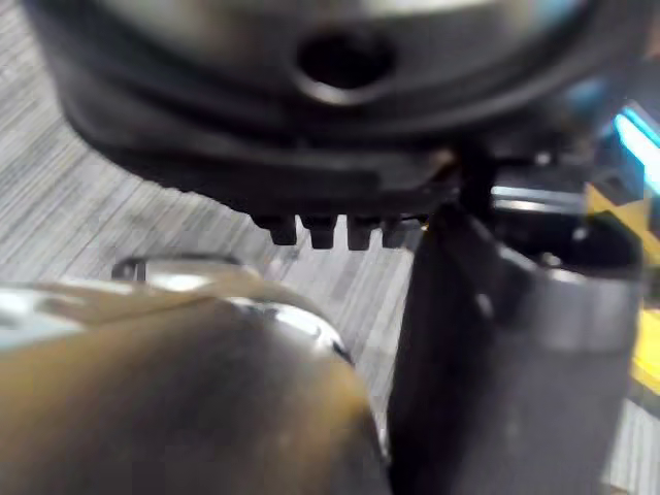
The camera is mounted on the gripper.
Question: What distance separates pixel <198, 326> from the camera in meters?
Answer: It's roughly 0.101 meters from the lens.

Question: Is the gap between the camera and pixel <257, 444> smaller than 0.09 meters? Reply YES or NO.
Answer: YES

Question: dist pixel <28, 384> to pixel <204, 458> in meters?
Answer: The distance is about 0.042 meters.

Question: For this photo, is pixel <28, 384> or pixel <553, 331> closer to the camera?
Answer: pixel <553, 331>

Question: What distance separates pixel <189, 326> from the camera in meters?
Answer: It's about 0.099 meters away.

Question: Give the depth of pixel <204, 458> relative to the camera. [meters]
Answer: Estimated at 0.060 meters.

